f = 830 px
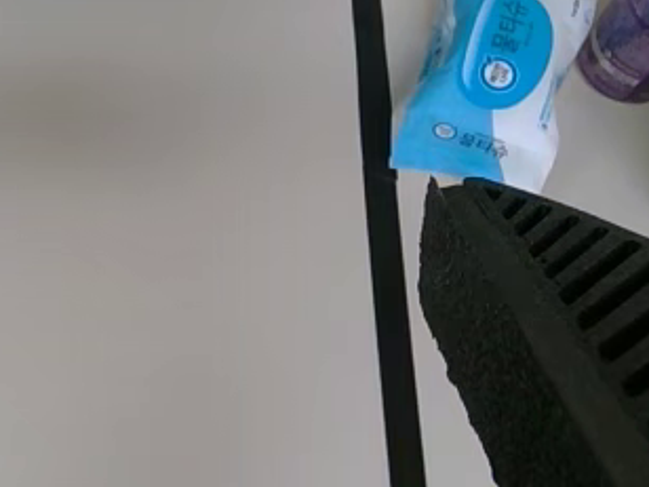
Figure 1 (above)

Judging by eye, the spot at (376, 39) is 51.8 centimetres from the camera.
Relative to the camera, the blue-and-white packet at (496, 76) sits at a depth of 45.5 centimetres.
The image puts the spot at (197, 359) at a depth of 43.6 centimetres.
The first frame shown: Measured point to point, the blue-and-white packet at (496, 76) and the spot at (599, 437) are 40.0 centimetres apart.
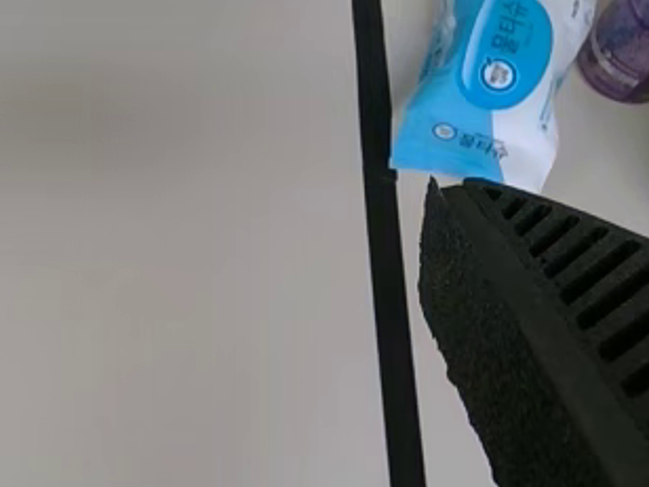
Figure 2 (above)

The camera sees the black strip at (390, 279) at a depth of 46.8 centimetres.
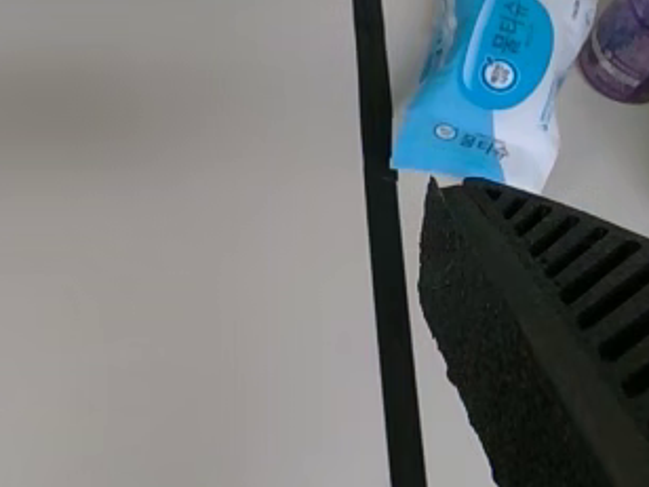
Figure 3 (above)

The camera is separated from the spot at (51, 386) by 41.9 centimetres.
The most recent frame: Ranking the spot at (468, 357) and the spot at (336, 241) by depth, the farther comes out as the spot at (336, 241).
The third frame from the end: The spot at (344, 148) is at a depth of 48.9 centimetres.
